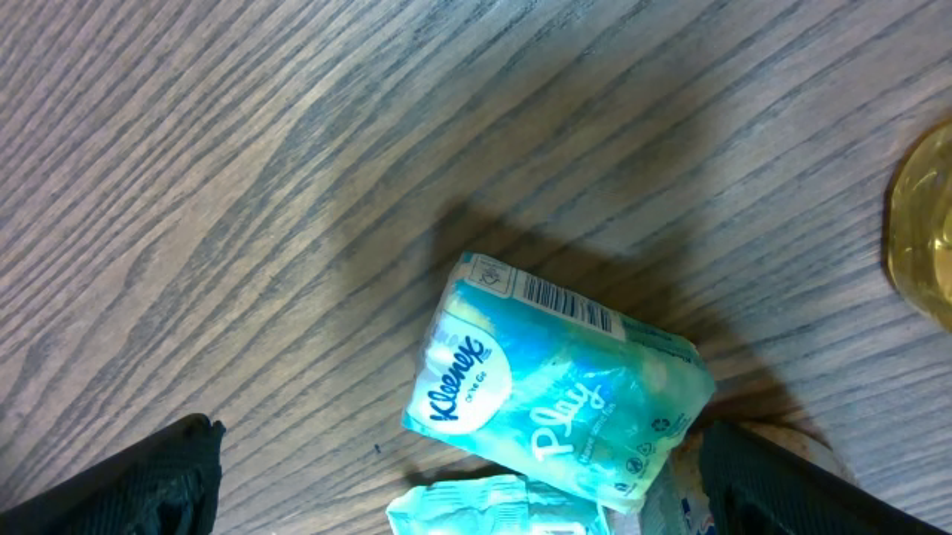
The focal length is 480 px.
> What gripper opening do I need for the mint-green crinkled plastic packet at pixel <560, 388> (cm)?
7.3 centimeters
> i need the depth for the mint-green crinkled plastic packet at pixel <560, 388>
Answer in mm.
Somewhere near 127 millimeters.
